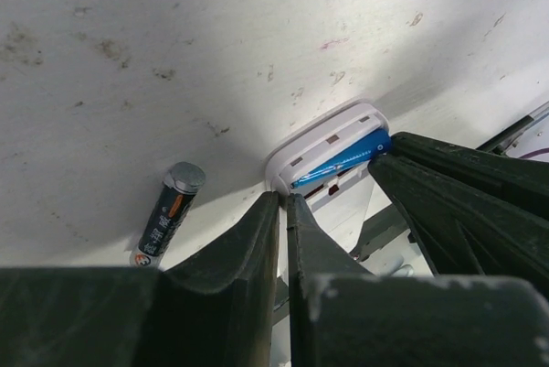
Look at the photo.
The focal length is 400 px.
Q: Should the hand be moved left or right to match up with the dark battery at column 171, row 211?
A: Left
